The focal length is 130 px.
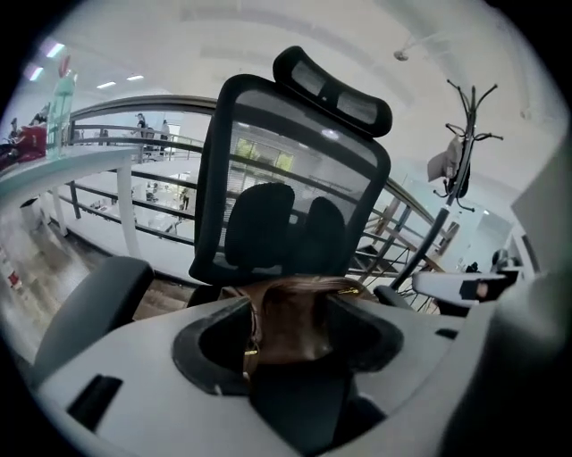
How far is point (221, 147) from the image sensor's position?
0.236 m

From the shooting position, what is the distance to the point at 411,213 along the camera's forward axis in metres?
1.008

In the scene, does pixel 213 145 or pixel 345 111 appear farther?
pixel 345 111

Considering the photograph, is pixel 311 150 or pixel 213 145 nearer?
pixel 213 145

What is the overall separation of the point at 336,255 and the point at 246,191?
1.007 ft

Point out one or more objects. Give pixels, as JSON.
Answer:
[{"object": "brown bag", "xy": [290, 322]}]

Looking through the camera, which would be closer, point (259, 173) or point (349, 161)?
point (259, 173)

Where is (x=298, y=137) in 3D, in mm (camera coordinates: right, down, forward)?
(26, -213, 281)

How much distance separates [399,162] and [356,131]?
4034 millimetres

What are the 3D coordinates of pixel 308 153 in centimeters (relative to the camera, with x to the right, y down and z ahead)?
(5.2, -18.1, 29.7)

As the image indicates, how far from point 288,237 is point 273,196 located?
0.345ft

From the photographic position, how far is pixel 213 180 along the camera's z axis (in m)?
0.246

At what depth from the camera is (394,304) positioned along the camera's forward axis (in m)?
0.254

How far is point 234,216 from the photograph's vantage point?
0.279 metres

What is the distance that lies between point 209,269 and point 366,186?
19.28 inches

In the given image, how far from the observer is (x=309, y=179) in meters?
0.313

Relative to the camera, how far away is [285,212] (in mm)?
312

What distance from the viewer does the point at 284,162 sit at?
287mm
